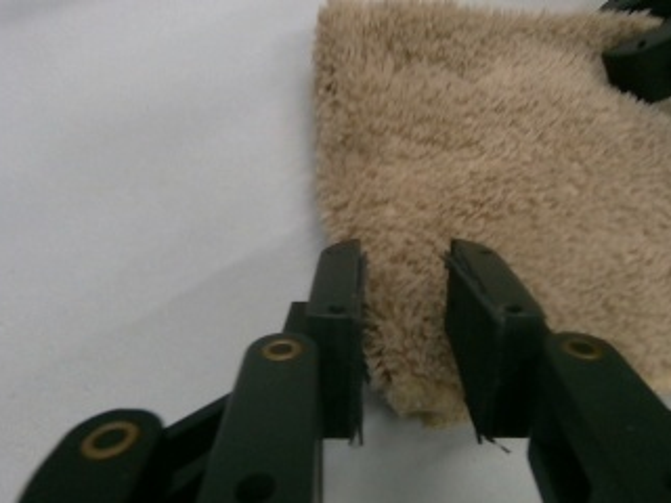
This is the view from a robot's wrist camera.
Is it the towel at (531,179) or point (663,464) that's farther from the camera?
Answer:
The towel at (531,179).
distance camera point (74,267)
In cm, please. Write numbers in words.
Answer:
Twelve centimetres.
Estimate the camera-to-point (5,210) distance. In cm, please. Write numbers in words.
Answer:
Twelve centimetres.
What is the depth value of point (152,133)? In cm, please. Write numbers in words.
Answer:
Fourteen centimetres.
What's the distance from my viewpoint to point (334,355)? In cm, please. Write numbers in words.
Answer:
Seven centimetres.
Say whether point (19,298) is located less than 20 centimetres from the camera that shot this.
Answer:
Yes.
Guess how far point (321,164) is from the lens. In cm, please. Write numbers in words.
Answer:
Twelve centimetres.
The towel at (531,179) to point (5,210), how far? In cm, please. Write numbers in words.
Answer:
Fourteen centimetres.
